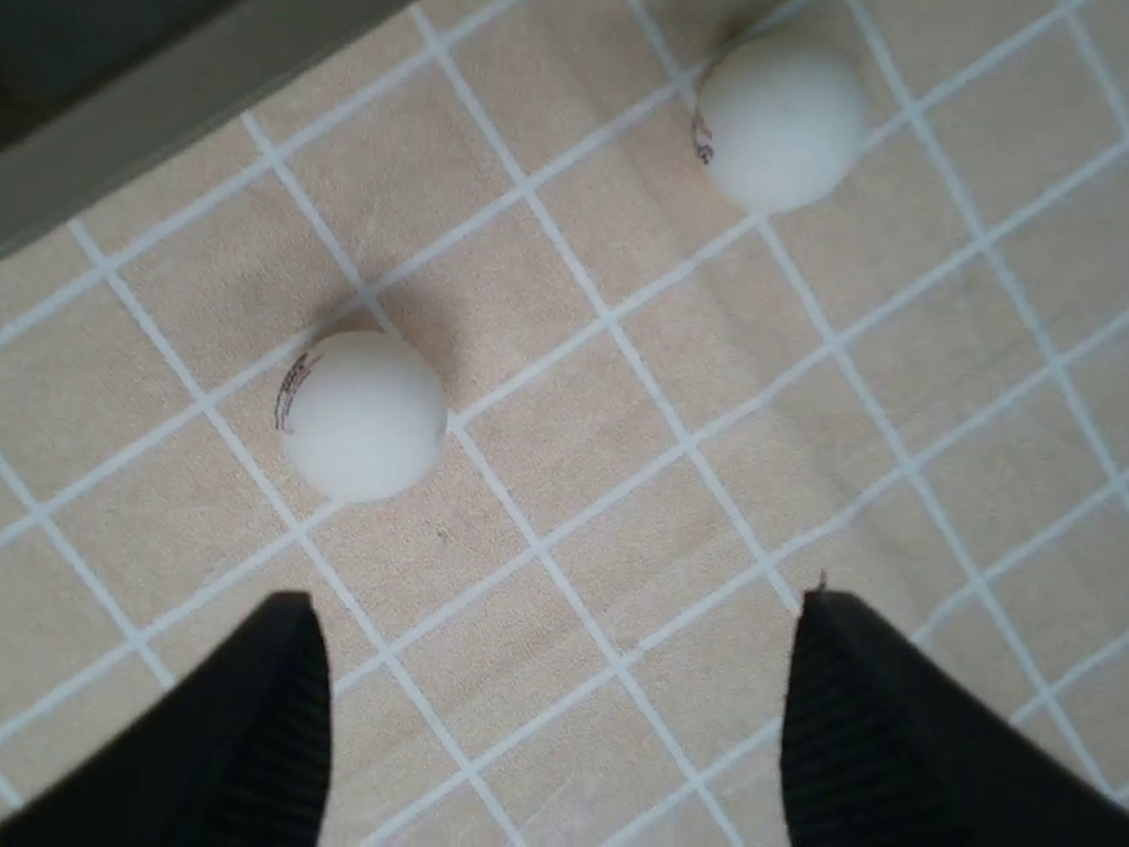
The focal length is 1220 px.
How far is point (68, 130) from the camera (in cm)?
20.4
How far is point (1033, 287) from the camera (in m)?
0.33
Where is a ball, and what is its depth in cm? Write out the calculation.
Location: (358, 421)
Edge pixels: (328, 338), (395, 494)
Apparent span = √((395 − 328)² + (494 − 338)²) = 170 px
True span ≈ 3.9 cm
Distance = focal length × true span ÷ apparent span = 1220 × 3.9 ÷ 170 = 28.0 cm
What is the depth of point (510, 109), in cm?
30.3
